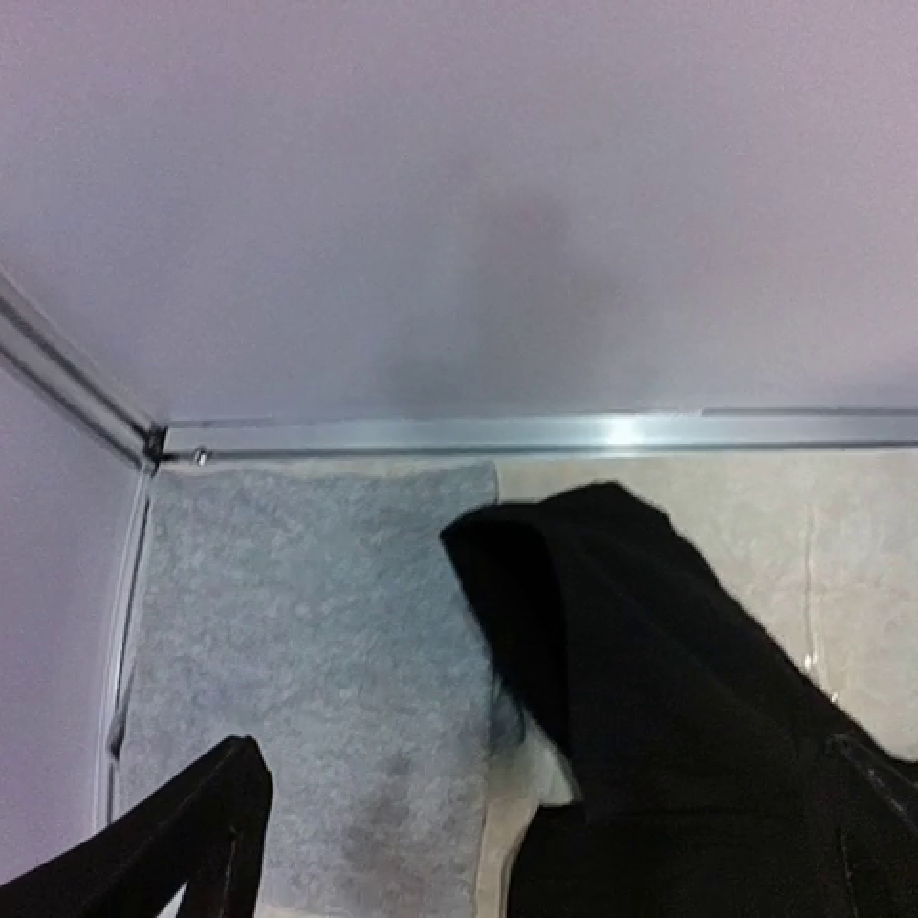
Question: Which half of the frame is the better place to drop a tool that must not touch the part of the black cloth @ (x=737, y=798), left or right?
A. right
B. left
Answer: B

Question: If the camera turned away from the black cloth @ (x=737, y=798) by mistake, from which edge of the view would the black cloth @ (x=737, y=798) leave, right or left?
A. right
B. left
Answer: A

